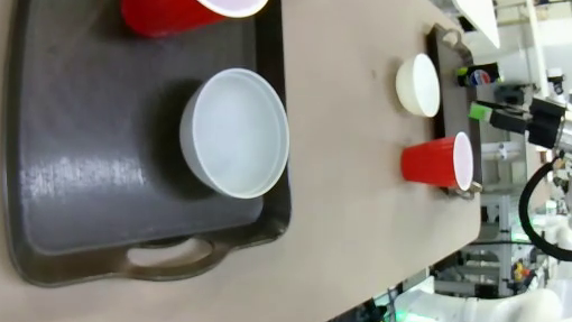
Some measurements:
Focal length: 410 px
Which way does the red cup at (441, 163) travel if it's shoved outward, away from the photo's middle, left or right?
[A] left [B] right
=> [B] right
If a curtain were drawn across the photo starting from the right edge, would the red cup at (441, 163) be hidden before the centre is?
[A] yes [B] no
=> [A] yes
